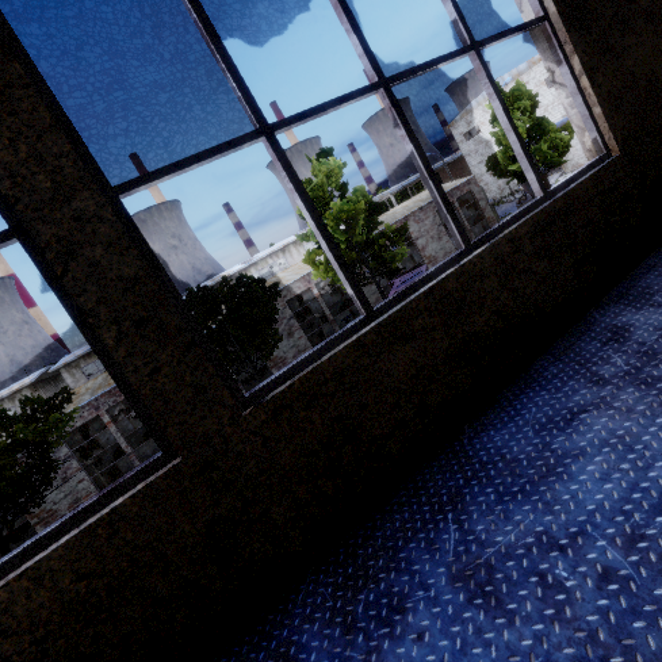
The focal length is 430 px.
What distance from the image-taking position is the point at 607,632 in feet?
4.58

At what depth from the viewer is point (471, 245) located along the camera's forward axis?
2.99 metres

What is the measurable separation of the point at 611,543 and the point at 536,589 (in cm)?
33

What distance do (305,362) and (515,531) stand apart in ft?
4.41

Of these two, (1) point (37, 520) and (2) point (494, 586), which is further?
(1) point (37, 520)

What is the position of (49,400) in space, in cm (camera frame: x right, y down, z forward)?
(-1053, 246, 1766)

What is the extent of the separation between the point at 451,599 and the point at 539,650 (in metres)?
0.41

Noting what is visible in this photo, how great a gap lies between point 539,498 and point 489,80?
2901 millimetres

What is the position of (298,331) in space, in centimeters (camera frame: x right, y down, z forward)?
(-172, -15, 2479)

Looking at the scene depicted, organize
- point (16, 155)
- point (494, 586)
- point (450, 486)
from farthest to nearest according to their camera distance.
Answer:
point (450, 486) > point (16, 155) > point (494, 586)

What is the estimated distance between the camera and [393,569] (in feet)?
7.08

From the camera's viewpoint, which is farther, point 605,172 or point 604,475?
point 605,172

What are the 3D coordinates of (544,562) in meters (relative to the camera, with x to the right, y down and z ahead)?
(0.84, 0.89, 1.72)

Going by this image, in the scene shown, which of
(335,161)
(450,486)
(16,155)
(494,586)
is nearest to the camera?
(494,586)

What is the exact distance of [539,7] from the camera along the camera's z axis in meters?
3.27

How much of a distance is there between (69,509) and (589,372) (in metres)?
24.0

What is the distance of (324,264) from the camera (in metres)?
19.0

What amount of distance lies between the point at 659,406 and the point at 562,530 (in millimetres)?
835

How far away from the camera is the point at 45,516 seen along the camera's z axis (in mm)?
20926

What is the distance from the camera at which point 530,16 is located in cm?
343

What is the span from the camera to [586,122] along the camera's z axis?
11.5ft

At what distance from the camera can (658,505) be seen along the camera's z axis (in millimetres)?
1636

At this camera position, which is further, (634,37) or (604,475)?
(634,37)
